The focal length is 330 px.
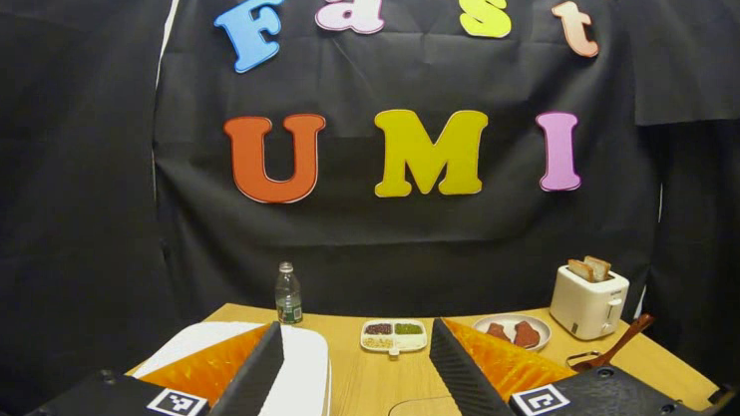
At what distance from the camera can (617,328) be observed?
543 mm

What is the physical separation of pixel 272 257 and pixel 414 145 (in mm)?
568

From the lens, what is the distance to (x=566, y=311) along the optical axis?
625 mm

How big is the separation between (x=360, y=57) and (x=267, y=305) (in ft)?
3.024

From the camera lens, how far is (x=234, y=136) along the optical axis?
0.886m

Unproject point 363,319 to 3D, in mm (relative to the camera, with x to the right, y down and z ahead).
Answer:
(-17, 345, 817)

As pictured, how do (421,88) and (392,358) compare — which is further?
(421,88)

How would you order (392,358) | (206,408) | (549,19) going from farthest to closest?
(549,19)
(392,358)
(206,408)

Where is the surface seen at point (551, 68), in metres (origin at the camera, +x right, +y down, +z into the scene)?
(0.587, -0.498, 0.811)

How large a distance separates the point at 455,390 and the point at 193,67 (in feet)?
3.737

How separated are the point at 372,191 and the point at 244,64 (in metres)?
0.609

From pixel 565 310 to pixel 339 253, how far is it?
25.86 inches

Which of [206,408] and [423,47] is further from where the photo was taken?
[423,47]

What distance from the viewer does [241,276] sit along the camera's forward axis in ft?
3.039

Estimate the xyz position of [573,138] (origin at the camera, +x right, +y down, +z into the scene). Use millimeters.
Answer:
(660, -244, 853)

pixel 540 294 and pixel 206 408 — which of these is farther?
pixel 540 294

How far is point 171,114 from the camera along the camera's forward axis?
2.770 ft

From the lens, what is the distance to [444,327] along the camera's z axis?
5.13 inches

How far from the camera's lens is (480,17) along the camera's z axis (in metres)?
0.810

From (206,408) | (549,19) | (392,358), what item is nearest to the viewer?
(206,408)

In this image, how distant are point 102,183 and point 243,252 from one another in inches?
19.74

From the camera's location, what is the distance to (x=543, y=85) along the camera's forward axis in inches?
32.69

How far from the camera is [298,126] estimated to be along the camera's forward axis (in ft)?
2.908
